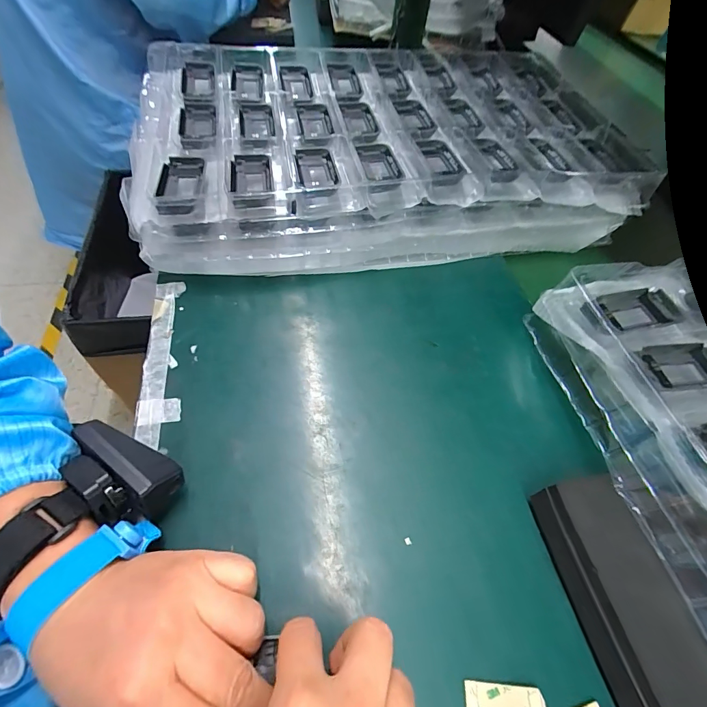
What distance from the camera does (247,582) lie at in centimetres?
19.9

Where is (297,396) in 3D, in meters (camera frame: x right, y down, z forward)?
(-0.045, 0.035, 0.309)

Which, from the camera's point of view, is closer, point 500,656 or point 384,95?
point 500,656

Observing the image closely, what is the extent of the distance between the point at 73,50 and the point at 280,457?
2.670 feet

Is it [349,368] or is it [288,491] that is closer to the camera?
[288,491]

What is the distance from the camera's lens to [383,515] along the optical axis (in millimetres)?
260

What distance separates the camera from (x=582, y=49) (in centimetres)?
104.3

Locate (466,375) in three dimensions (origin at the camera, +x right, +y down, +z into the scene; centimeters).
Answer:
(9.7, 1.9, 33.1)

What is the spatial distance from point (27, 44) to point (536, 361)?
0.941 meters

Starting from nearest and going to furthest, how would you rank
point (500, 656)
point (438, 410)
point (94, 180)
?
point (500, 656) → point (438, 410) → point (94, 180)

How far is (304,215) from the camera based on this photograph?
1.159ft

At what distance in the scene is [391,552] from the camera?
24.9 cm

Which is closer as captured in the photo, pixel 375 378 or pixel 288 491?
pixel 288 491

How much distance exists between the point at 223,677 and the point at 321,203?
335 mm

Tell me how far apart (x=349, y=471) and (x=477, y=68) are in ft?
1.870

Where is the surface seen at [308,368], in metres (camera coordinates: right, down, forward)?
(-0.038, 0.013, 0.325)

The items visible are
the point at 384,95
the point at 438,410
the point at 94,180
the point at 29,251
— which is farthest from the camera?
the point at 29,251

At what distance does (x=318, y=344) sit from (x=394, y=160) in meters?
0.197

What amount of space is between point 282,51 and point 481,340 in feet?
1.401

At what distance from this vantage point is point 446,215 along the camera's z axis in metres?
0.384

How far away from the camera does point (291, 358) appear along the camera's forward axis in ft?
1.085

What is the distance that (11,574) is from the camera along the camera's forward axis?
0.619 ft

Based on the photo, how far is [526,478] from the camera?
28.0cm
